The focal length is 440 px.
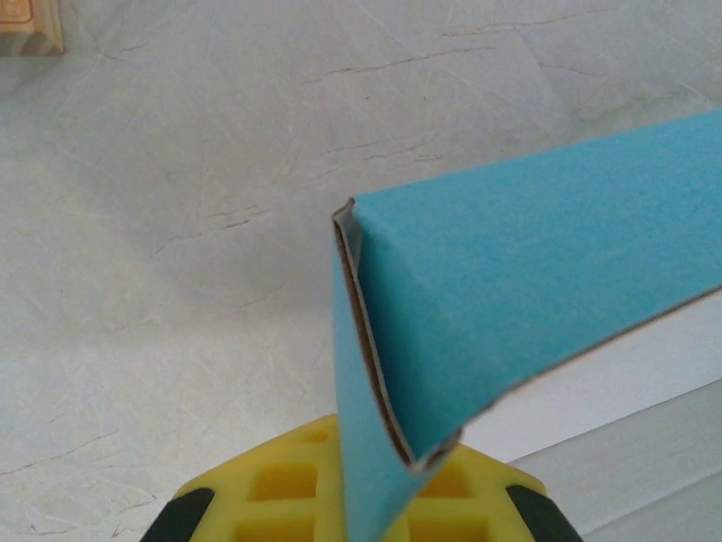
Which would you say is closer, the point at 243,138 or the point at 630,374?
the point at 243,138

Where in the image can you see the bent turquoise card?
(530, 282)

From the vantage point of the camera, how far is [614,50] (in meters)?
0.174

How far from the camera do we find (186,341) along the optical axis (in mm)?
148

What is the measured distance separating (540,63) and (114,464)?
8.25 inches

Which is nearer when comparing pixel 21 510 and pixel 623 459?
pixel 21 510

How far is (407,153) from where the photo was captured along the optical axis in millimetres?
160

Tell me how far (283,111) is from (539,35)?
10.3cm

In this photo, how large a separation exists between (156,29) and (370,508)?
0.516 feet

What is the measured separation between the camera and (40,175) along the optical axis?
0.461 feet

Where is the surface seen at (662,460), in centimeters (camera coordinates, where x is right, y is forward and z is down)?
(12.6, 17.9, 7.7)

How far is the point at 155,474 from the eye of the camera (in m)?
0.147

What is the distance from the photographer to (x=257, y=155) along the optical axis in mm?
152

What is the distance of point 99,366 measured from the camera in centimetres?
14.4

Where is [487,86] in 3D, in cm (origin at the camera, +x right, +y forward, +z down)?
(5.0, 16.5, -7.0)

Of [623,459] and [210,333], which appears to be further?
[623,459]

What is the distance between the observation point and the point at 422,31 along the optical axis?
0.528ft

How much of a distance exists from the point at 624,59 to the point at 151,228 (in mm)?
191
